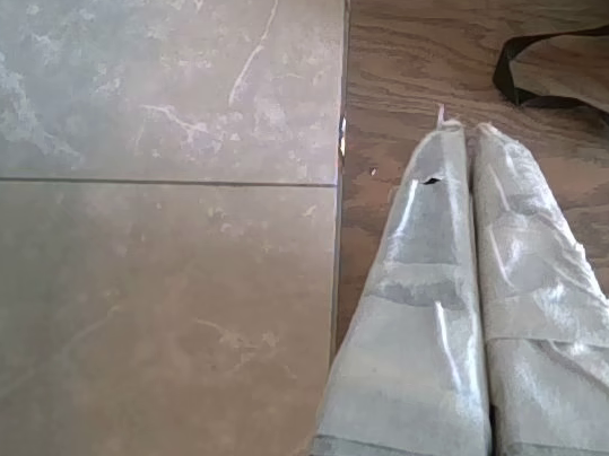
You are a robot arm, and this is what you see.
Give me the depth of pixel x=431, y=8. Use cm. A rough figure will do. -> 67
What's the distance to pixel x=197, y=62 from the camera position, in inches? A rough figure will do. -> 28
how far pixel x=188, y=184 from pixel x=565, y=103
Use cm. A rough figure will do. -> 35
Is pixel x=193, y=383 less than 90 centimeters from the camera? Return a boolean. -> true
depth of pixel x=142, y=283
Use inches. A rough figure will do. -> 27
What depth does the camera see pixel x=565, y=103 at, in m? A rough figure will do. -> 0.64
